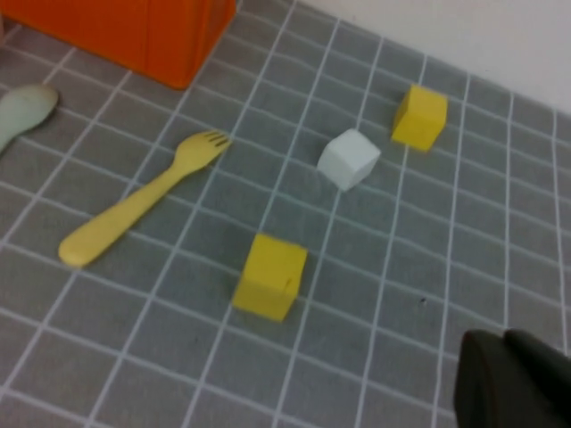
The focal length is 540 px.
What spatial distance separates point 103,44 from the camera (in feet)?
1.406

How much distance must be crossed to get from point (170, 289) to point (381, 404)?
14.7cm

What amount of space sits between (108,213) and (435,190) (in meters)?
0.259

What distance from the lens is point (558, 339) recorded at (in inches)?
15.54

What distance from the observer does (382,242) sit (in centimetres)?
40.3

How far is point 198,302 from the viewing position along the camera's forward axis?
1.106ft

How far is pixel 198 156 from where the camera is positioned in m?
0.390

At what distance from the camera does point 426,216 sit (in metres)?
0.430

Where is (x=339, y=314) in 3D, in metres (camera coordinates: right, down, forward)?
(0.037, 0.058, 0.359)

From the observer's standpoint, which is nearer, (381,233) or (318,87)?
(381,233)

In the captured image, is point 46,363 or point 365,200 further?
point 365,200

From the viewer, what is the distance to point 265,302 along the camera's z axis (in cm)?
33.1

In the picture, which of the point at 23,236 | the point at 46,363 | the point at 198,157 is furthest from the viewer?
the point at 198,157

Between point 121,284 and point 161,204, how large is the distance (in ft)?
0.217

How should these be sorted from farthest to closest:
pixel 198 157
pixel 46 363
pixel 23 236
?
pixel 198 157 > pixel 23 236 > pixel 46 363

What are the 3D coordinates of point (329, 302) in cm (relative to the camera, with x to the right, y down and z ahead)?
(3.1, 5.1, 36.2)

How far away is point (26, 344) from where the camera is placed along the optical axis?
29.8cm

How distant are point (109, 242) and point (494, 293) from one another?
0.904ft

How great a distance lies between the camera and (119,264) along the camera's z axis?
338 mm

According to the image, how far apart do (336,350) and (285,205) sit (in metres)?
0.114

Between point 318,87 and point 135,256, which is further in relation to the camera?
point 318,87

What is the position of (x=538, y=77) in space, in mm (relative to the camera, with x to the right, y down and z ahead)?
(254, -149, 543)

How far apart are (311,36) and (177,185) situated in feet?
0.759
